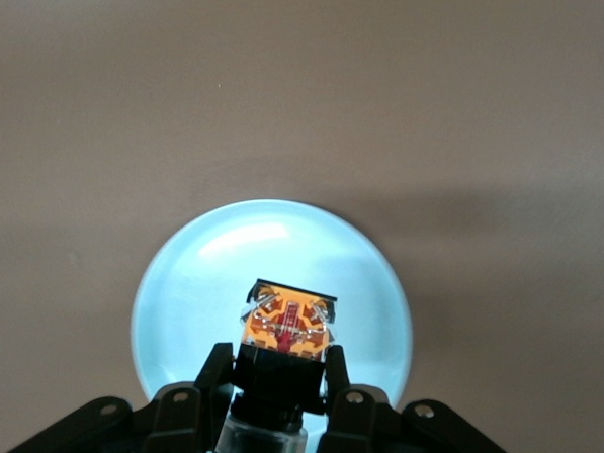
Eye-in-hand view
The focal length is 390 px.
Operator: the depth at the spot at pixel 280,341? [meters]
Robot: Around 0.142 m.
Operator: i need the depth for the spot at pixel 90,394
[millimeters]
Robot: 288 mm, roughly.
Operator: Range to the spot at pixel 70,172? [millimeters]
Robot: The spot at pixel 70,172 sits about 286 mm away.
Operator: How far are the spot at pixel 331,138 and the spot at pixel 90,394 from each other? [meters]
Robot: Somewhere around 0.258 m.
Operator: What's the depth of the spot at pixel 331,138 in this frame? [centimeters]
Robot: It's 27.0 cm away.
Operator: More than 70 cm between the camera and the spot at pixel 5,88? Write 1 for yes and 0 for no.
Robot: 0
